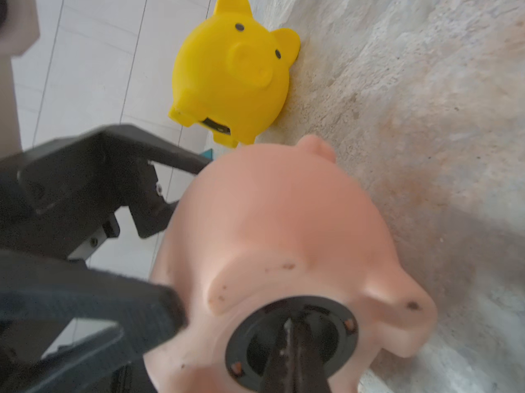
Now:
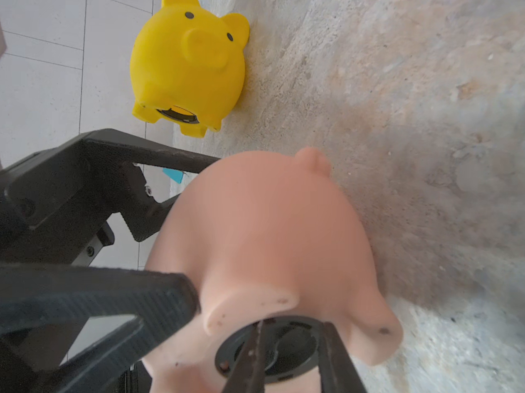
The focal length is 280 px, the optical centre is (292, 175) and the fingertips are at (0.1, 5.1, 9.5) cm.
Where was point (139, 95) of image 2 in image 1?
[175, 101]
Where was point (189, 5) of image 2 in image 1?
[241, 15]
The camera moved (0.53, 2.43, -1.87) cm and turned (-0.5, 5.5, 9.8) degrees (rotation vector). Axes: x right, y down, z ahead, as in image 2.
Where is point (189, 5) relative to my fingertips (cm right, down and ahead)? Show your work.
Match in image 1: (241, 15)
Lens distortion: small
Corrected for the turn = (241, 15) rotated by (0.5, -5.5, -9.8) degrees = (185, 21)
Parallax in y = 21 - 5 = 16 px
Pixels from centre = 21 - 175 = -154 px
Depth = (focal length * move down - pixels from centre * move ahead) / parallax = (280 * 2.43 - (-154) * (-1.87)) / 16 = (680.4 - 287.98) / 16 = 392.42 / 16 = 24.5 cm
Right of the camera ≈ -9.0 cm
Down from the camera ≈ -13.9 cm
Offset = (right, down, depth) - fingertips = (-9.0, -13.9, 24.5) - (0.1, 5.1, 9.5) = (-9.1, -19.0, 15.0) cm
If I closed now, would that point be between the fingertips? no
